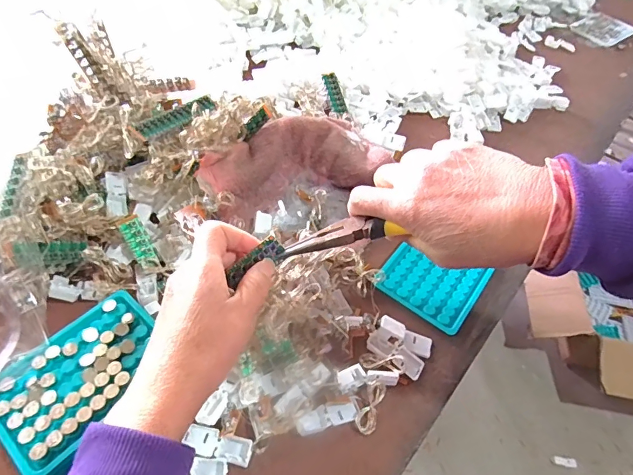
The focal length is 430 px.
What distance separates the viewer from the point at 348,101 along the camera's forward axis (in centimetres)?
63.6

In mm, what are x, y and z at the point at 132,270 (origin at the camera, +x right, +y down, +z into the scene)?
(-183, 33, 426)

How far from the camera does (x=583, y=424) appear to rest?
1103 mm

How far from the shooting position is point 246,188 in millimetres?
444

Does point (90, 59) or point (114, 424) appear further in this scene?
point (90, 59)

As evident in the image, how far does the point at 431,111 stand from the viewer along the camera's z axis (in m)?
0.658

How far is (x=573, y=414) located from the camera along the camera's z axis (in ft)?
3.665

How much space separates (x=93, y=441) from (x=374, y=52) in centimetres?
67.5

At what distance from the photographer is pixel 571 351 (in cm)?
116.4

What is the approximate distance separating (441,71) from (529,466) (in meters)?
0.950

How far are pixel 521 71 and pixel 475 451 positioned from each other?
0.869 m

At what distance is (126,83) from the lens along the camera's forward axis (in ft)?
1.580

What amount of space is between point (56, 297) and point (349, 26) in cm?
63.5

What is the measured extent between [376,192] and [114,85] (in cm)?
35.5

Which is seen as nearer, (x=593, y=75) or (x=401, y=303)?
(x=401, y=303)

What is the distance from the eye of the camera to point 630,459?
1.065 meters

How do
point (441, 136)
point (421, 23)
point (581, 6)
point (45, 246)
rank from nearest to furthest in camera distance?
point (45, 246), point (441, 136), point (421, 23), point (581, 6)

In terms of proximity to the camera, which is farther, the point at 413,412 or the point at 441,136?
the point at 441,136

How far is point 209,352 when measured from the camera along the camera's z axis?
0.250 metres

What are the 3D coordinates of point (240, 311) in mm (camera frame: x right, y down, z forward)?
(-48, 46, 268)

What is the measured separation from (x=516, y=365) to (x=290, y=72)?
995mm

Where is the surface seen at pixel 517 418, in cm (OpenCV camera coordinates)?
(51.8, 46.6, 110.2)

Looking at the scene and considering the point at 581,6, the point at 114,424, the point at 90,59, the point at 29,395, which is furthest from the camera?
the point at 581,6
